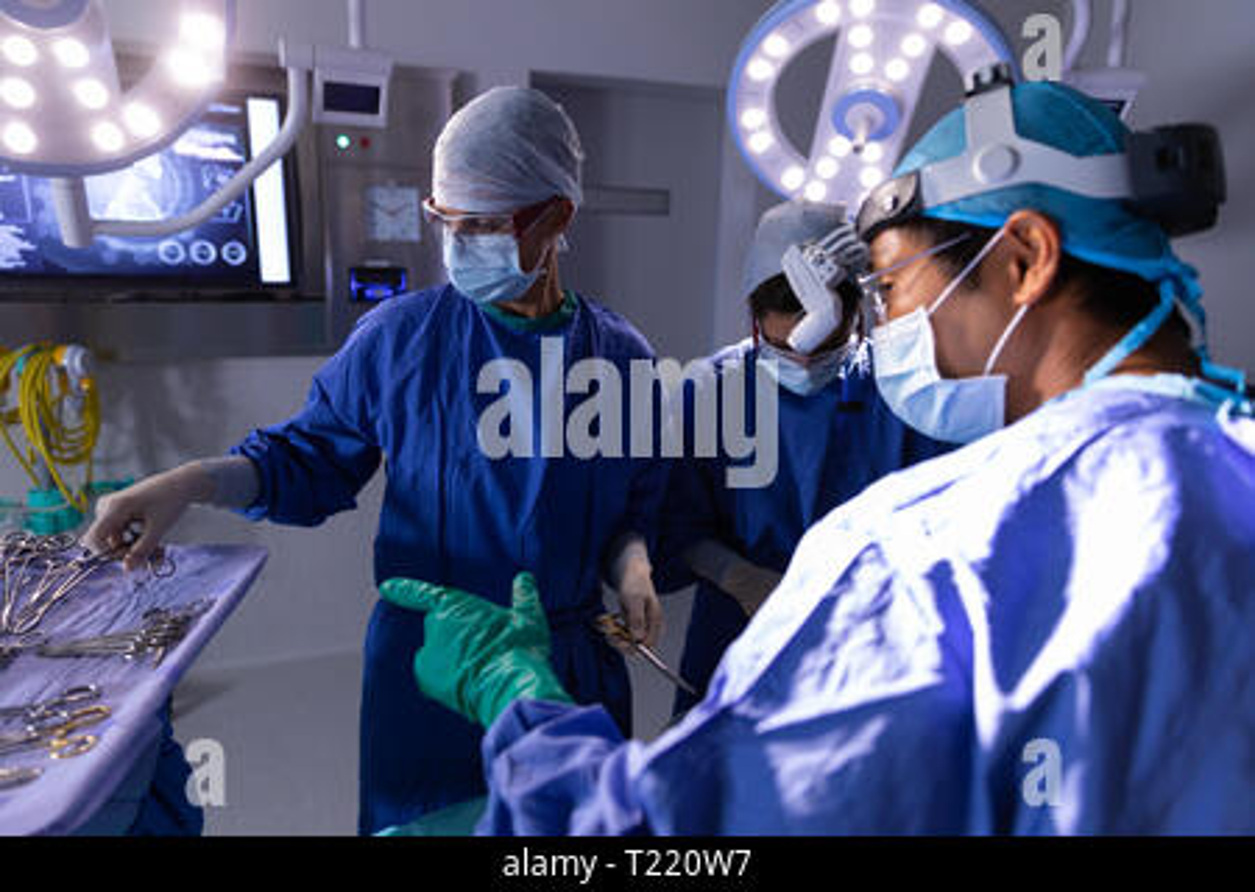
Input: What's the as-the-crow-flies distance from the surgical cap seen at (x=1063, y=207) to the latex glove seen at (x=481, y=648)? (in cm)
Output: 65.8 cm
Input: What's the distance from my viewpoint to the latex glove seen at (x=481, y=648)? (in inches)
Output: 37.3 in
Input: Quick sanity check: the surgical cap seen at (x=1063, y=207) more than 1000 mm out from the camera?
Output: Nope
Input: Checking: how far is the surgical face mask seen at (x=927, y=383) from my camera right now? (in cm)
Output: 91.3 cm
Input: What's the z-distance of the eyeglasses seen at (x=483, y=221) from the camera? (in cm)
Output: 130.2 cm
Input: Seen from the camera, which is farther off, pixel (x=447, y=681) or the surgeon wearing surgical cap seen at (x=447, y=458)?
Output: The surgeon wearing surgical cap seen at (x=447, y=458)
